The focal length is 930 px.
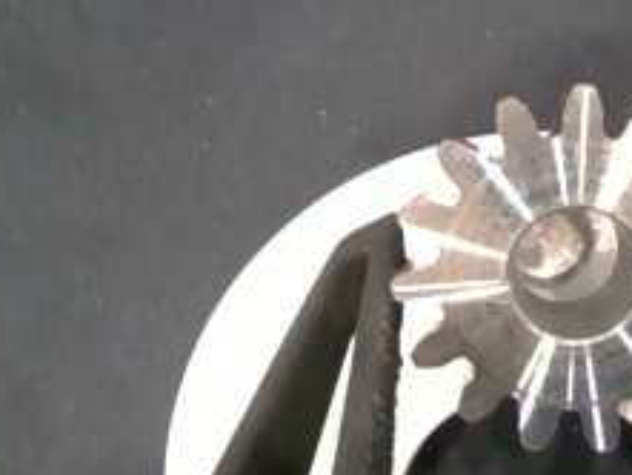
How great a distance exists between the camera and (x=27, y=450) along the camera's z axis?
7.55 inches

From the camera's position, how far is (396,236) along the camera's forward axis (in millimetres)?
119

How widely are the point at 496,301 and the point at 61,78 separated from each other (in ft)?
0.354

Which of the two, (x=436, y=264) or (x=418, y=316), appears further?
(x=418, y=316)

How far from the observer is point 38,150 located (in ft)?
0.606

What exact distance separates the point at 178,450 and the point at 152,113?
0.061m

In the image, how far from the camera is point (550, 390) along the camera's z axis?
104 mm

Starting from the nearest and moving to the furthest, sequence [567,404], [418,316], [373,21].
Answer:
[567,404] < [418,316] < [373,21]

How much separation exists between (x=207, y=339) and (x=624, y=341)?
0.280 feet

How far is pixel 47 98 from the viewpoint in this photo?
7.22 inches

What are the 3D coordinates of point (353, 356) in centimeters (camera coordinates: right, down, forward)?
(0.4, 1.2, 9.7)

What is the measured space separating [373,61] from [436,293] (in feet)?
0.225

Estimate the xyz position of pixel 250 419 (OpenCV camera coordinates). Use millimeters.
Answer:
(-6, 18, 91)

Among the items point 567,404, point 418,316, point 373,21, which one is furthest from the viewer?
point 373,21

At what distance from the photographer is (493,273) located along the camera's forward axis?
106mm

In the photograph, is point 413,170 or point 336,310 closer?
point 336,310

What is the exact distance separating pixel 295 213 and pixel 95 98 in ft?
0.140

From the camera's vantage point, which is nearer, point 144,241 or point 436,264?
point 436,264

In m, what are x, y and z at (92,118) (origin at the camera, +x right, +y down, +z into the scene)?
(-0.040, -0.021, 0.181)

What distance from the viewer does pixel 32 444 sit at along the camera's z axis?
0.191 m

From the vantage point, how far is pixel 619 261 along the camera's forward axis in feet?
0.334

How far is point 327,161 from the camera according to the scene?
16.9 cm

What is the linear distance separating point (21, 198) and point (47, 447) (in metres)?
0.048
